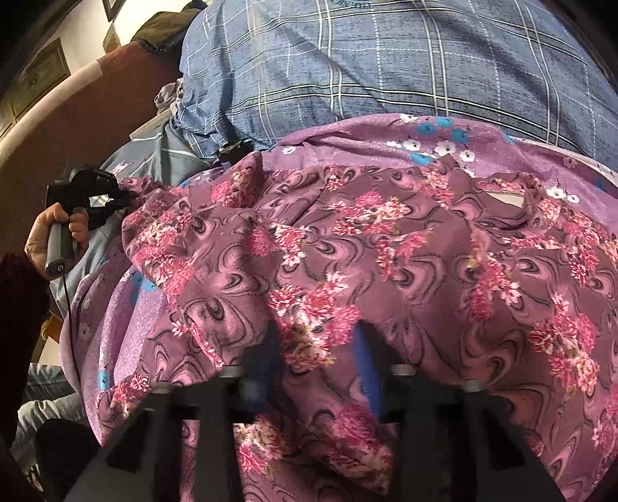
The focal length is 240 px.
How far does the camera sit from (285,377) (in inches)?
4.41

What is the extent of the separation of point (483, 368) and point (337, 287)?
0.097m

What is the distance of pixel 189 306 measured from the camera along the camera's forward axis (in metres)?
0.136

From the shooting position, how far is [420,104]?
0.222 meters

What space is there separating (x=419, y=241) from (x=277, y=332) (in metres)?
0.104

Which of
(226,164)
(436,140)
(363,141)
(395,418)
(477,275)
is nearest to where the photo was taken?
(395,418)

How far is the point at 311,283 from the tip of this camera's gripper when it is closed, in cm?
3.1

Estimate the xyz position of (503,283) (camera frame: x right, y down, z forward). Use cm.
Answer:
(11.3, 1.1, 10.8)

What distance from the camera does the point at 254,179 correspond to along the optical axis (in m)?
0.237

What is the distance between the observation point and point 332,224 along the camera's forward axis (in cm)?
18.1

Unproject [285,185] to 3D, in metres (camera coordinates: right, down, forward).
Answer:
(-0.029, -0.082, 0.237)

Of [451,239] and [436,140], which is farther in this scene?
[436,140]

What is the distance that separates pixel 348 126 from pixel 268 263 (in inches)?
8.04

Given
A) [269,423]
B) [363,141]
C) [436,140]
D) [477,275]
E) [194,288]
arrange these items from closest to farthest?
[269,423] < [477,275] < [194,288] < [436,140] < [363,141]

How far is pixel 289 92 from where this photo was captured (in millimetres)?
298

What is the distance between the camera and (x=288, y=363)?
0.384 feet

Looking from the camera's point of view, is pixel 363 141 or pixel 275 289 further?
pixel 363 141

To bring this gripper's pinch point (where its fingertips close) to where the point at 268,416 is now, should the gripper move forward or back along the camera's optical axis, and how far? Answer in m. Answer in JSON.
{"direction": "back", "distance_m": 0.031}

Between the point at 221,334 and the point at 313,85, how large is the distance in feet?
1.115

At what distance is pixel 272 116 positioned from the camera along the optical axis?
1.117 feet

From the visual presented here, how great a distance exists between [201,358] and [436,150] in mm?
308

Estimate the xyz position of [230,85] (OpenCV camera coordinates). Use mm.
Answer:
(-163, -350, 346)

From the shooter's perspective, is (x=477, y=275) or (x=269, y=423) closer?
(x=269, y=423)

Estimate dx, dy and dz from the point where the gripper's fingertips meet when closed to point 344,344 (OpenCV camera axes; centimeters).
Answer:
(1.5, 0.5, -1.2)

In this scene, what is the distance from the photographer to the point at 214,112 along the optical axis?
14.59 inches

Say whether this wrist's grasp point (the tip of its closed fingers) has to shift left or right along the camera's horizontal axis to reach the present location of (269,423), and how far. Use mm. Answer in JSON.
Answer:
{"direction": "left", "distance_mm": 23}

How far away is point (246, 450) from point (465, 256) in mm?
167
